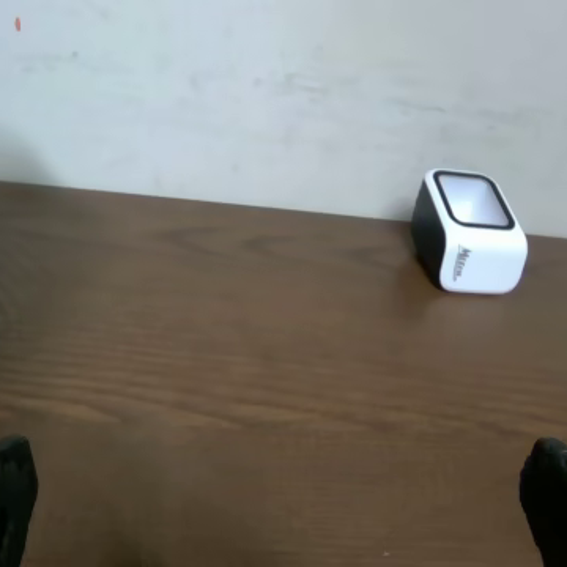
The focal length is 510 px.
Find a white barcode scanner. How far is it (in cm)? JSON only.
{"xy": [470, 241], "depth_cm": 49.2}
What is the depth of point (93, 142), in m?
0.563
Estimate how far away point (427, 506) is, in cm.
29.3
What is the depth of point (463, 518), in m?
0.290
